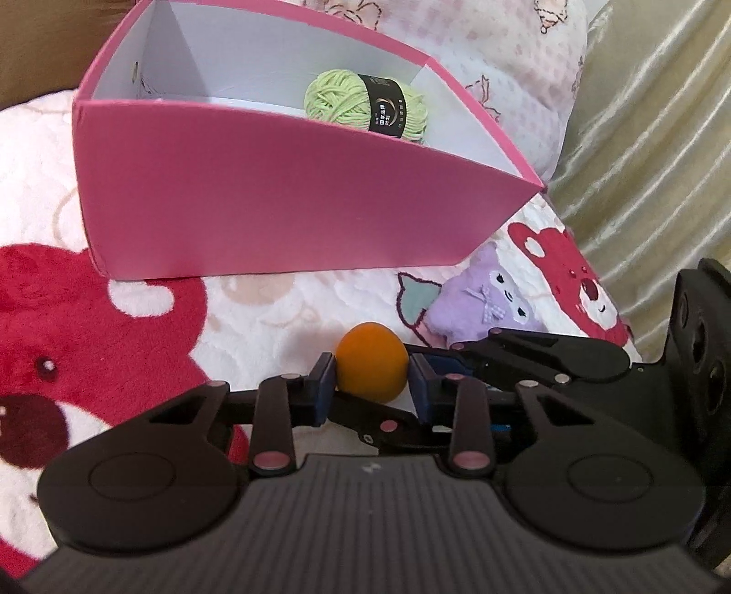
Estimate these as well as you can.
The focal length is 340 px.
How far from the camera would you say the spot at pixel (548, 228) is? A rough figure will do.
44 cm
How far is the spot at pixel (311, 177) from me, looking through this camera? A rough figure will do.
14 cm
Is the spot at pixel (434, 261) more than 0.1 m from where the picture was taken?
yes
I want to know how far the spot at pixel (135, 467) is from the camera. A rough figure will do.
5 cm
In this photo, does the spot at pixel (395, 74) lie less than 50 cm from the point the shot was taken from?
yes
